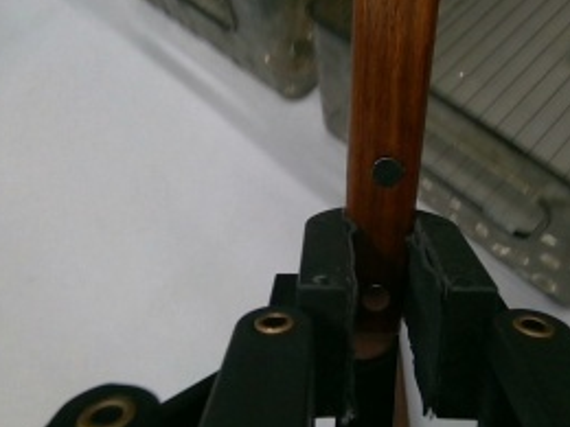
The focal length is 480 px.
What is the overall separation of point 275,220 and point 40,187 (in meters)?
0.130

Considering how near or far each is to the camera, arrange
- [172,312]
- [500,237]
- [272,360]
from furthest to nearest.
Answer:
[172,312], [500,237], [272,360]

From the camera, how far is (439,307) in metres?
0.072

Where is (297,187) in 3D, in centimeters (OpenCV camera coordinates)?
(0.7, -1.3, 23.8)

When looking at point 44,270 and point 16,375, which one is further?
point 44,270

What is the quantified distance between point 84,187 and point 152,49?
0.318ft

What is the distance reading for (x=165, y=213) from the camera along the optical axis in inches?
9.62

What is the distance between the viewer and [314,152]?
0.806 ft

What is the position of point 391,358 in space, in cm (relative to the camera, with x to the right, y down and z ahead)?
(2.2, 2.9, 9.5)

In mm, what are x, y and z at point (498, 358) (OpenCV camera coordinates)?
(30, 20, 65)

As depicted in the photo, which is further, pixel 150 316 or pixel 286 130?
pixel 286 130

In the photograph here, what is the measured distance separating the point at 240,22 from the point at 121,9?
12.3 cm

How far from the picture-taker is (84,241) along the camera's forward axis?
24.5 centimetres

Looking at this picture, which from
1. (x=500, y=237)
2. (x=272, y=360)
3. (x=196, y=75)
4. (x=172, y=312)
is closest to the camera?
(x=272, y=360)

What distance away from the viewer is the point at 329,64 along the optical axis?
0.197 meters

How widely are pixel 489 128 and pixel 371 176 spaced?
8.3cm

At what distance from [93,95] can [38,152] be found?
0.045 meters

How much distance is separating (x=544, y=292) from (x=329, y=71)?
131 mm

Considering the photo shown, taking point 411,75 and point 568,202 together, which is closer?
point 411,75

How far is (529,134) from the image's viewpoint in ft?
0.750

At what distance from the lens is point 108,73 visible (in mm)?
294

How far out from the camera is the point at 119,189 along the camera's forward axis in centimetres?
25.6

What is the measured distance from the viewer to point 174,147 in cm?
26.2
